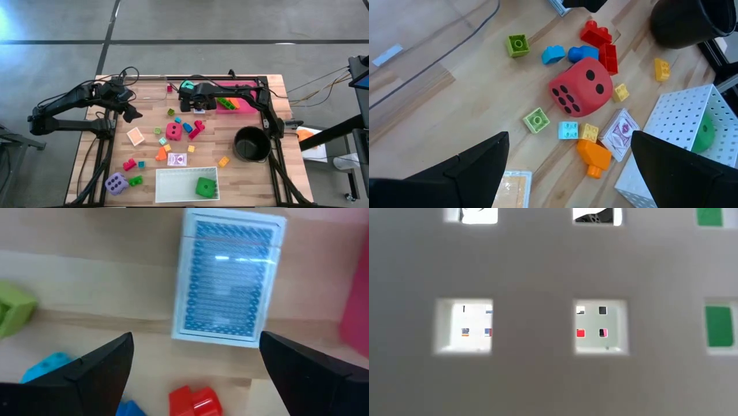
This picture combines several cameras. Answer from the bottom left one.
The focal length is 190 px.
Lining up the fingers on the light green block @ x=14, y=311 means moving them 13.3 centimeters left and 0.8 centimeters up.
Lining up the fingers on the red block @ x=196, y=401 means moving them 0.1 centimeters left and 6.2 centimeters down.
In this image, the depth of the light green block @ x=14, y=311 is roughly 13.4 centimeters.
The approach depth from the fingertips to the red block @ x=196, y=401 is about 1.7 centimeters.
